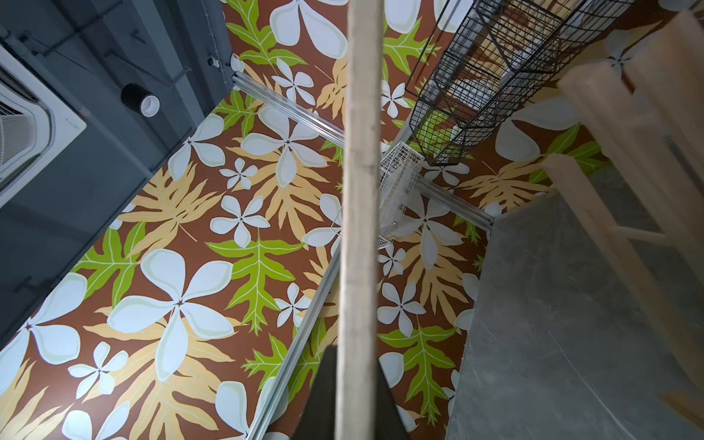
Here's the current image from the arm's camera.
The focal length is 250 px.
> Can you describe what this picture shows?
It is a tilted view of a room with a brown wall covered in large flowers and leaves, a long pale pole running down the middle, black wire baskets, blurry wooden bars and a grey surface.
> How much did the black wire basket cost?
The photo can't tell me its price.
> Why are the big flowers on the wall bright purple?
They aren't purple; they're white or pale blue.
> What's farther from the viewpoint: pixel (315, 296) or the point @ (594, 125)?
pixel (315, 296)
